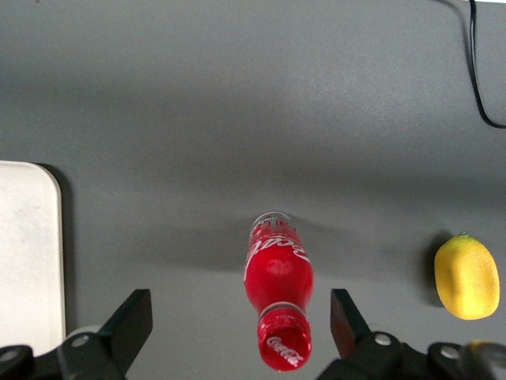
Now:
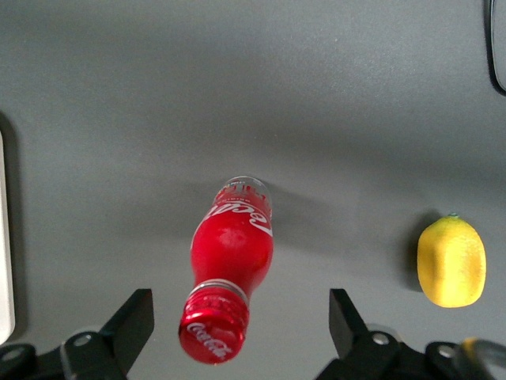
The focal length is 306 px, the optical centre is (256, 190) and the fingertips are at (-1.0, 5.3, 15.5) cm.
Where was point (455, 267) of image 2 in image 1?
[470, 281]
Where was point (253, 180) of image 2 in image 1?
[282, 215]
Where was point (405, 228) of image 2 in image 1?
[420, 248]
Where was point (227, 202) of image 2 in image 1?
[269, 237]
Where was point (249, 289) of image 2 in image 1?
[303, 309]
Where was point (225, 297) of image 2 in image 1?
[292, 315]
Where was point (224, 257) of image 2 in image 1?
[280, 284]
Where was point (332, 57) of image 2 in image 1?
[343, 105]
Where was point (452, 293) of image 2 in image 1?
[471, 305]
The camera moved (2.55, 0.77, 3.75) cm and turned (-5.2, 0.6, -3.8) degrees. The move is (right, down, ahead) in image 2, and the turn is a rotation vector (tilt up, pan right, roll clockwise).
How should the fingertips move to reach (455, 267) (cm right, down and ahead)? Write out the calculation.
Match in image 1: (470, 281)
Lens distortion: small
Corrected for the turn = (470, 281) rotated by (5.2, -0.6, 3.8) degrees = (455, 264)
Shift in y = 264 - 267 = -3 px, too small to triangulate
Depth ≈ 25.5 cm
Right of the camera ≈ 16.8 cm
Down from the camera ≈ 6.6 cm
Offset = (right, down, depth) - fingertips = (16.8, 6.6, 25.5) - (-1.0, 5.3, 15.5) = (17.8, 1.3, 10.0) cm
Between the fingers? no
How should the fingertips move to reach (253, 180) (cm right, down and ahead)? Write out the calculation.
Match in image 1: (282, 215)
Lens distortion: small
Corrected for the turn = (282, 215) rotated by (5.2, -0.6, 3.8) degrees = (278, 189)
Shift in x = 278 - 253 = 25 px
Pixels from centre = 278 - 256 = 22 px
Depth = (focal length * move right - pixels from centre * move ahead) / shift = (306 * 2.55 - 22 * 3.75) / 25 = (780.3 - 82.5) / 25 = 697.8 / 25 = 27.9 cm
Right of the camera = (x - centre x) * depth / focal length = (253 - 256) * 27.9 / 306 = -0.3 cm
Down from the camera = (y - centre y) * depth / focal length = (180 - 190) * 27.9 / 306 = -0.9 cm
Offset = (right, down, depth) - fingertips = (-0.3, -0.9, 27.9) - (-1.0, 5.3, 15.5) = (0.7, -6.2, 12.4) cm
Between the fingers? no
